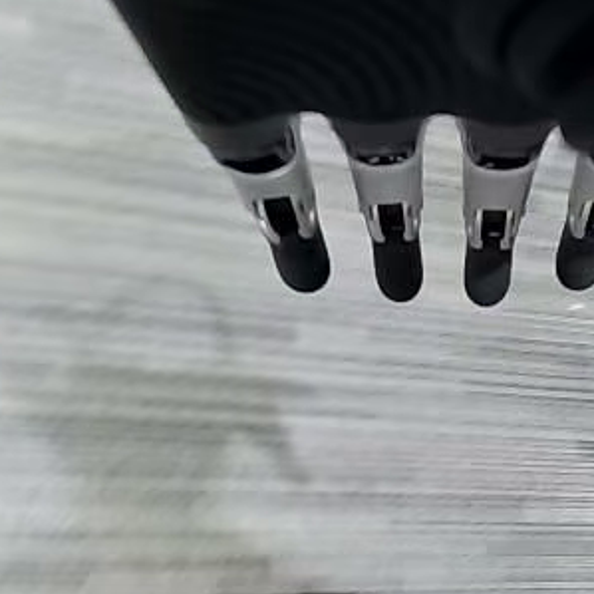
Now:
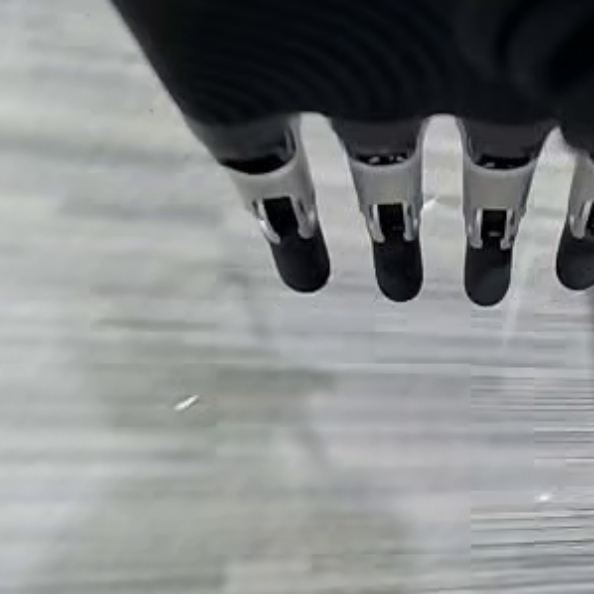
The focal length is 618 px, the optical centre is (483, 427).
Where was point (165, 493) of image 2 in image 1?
[242, 252]
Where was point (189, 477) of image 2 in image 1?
[263, 241]
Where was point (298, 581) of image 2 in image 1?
[356, 340]
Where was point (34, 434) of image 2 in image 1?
[129, 187]
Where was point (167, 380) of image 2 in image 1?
hidden
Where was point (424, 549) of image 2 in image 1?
[465, 329]
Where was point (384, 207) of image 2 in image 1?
on the gripper
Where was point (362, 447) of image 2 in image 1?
hidden
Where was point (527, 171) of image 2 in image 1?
on the gripper
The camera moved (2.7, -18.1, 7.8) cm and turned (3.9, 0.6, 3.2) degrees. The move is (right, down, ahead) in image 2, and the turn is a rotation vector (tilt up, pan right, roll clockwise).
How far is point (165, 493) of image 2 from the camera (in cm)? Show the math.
Same point in image 1: (242, 252)
Lens distortion: small
Without the rotation = (242, 252) rotated by (-3.9, -0.6, -3.2) degrees = (230, 310)
Shift in y = 310 − 493 = -183 px
Pixels from centre = 310 − 427 = -117 px
Depth = (focal length × move down − pixels from centre × move ahead) ÷ shift = (618 × (-18.1) − (-117) × 7.8) ÷ (-183) = (-11185.8 − (-912.6)) ÷ (-183) = -10273.2 ÷ (-183) = 56.1 cm
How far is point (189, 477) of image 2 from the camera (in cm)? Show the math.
Same point in image 1: (263, 241)
Lens distortion: small
Without the rotation = (263, 241) rotated by (-3.9, -0.6, -3.2) degrees = (251, 298)
Shift in y = 298 − 477 = -179 px
Pixels from centre = 298 − 427 = -129 px
Depth = (focal length × move down − pixels from centre × move ahead) ÷ shift = (618 × (-18.1) − (-129) × 7.8) ÷ (-179) = (-11185.8 − (-1006.2)) ÷ (-179) = -10179.6 ÷ (-179) = 56.9 cm
